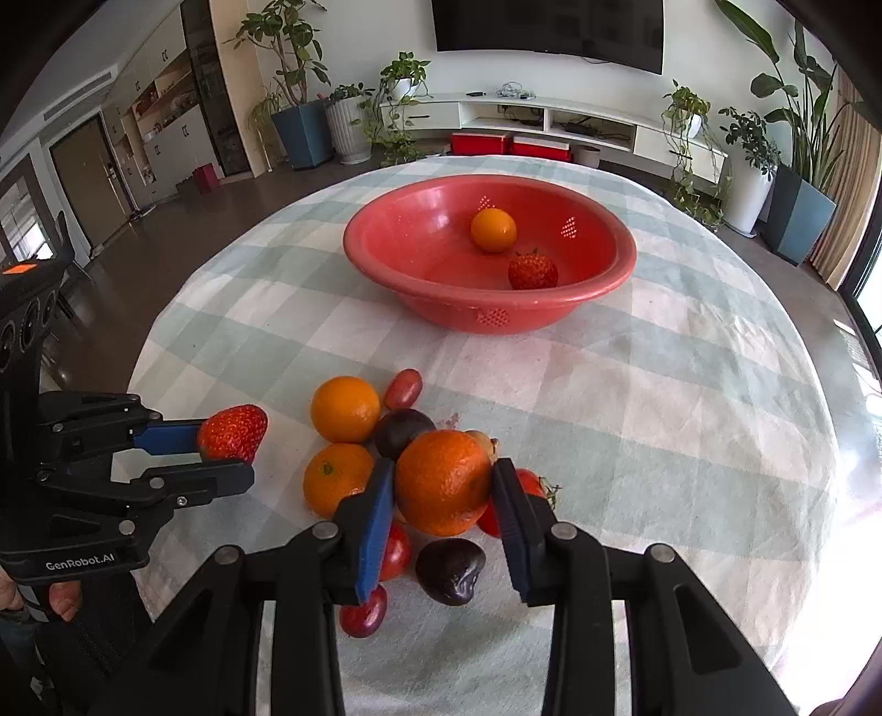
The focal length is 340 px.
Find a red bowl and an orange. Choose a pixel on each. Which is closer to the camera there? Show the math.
Red bowl: pixel (419, 259), depth ≈ 26.1 cm
Orange: pixel (444, 482), depth ≈ 10.9 cm
Depths: 10.9 < 26.1
Closer to the camera: orange
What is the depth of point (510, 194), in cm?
26.2
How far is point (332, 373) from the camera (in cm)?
21.0
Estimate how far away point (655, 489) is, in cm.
14.6
